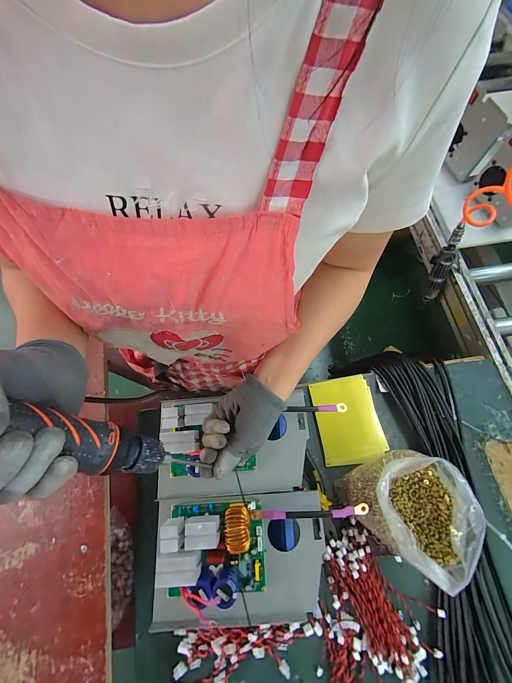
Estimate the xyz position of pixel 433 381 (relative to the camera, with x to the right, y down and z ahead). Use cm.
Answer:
(38.9, 8.7, 58.1)

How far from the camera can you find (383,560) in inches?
19.12

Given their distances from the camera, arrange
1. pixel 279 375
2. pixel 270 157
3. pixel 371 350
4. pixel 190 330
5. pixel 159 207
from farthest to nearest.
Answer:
pixel 371 350 > pixel 279 375 > pixel 190 330 > pixel 159 207 > pixel 270 157

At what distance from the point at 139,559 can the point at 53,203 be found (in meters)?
0.60

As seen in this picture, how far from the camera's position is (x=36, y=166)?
164 millimetres

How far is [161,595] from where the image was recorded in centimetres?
41.6

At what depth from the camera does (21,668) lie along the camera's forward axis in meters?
0.40

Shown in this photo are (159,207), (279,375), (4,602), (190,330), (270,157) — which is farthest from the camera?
(4,602)

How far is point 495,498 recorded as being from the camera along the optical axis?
514 millimetres

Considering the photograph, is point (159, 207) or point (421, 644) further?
point (421, 644)

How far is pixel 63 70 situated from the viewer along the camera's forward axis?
0.14 metres

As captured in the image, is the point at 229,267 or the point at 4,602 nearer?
the point at 229,267

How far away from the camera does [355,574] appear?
459 mm

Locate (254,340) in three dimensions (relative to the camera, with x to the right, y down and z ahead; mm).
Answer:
(-1, -1, 291)

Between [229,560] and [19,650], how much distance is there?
1.152ft

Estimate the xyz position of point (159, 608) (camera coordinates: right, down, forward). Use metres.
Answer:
(-0.149, 0.413, 0.410)

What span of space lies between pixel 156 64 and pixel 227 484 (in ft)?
1.64

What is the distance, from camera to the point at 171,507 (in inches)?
17.51

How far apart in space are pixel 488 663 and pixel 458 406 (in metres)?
0.41

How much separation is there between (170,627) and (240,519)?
19.8cm

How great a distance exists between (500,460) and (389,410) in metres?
0.23

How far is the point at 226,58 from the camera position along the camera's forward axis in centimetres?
13.1
